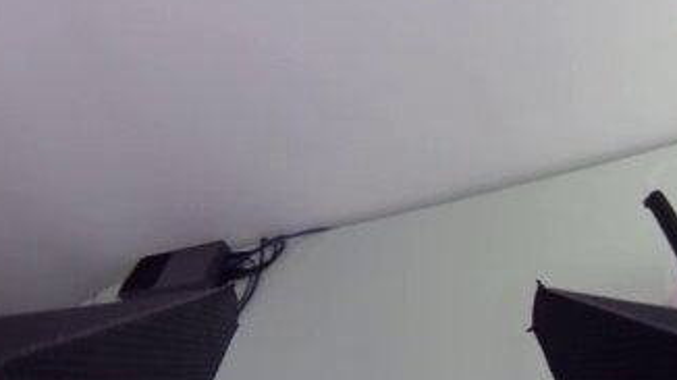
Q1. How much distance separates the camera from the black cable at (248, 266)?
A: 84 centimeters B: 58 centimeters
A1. A: 84 centimeters

